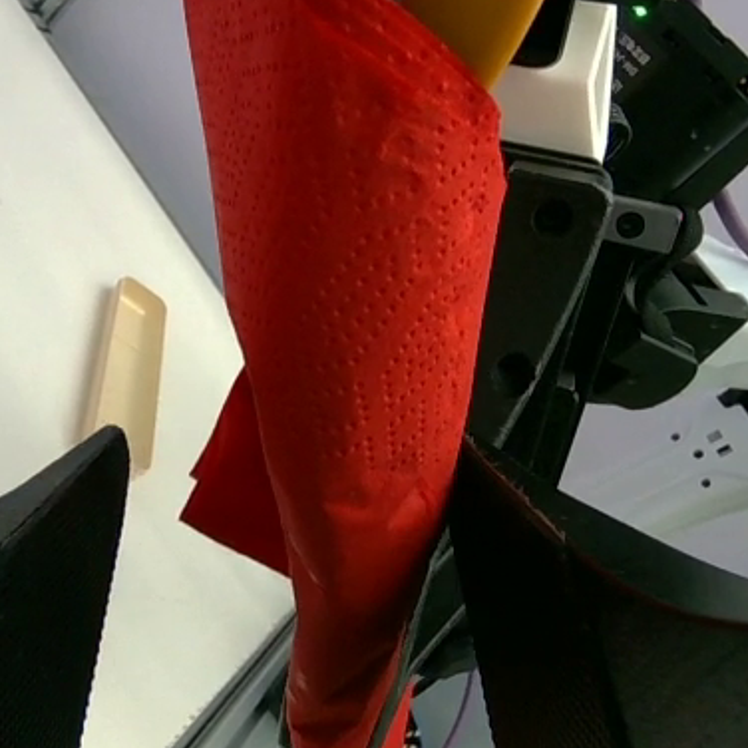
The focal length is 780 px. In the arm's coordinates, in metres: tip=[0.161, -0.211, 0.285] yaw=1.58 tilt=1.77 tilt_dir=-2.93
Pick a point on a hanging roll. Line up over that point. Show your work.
Hanging roll: pixel (349, 269)
Going straight down, the gripper lands: left of the image
Error right in the image ≈ -0.039 m (as if seen from straight overhead; perspective puts the point's pixel right of the landing spot)
Error up in the image ≈ -0.044 m
Image right, in the arm's axes = (cos(yaw), sin(yaw)) = (cos(1.58), sin(1.58)) = (-0.009, 1.000)
Image up, in the arm's axes = (-sin(yaw), cos(yaw)) = (-1.000, -0.009)
Move = error right × image right + error up × image up = -0.039 × (-0.009, 1.000) + (-0.044) × (-1.000, -0.009) = (0.044, -0.039) m
New position = tip + move = (0.161, -0.211) + (0.044, -0.039) = (0.205, -0.250) m
Length of the move = √(0.044² + (-0.039)²) = 0.059 m
Already lined up (within 0.02 m)? 0.059 ≥ 0.02, so no
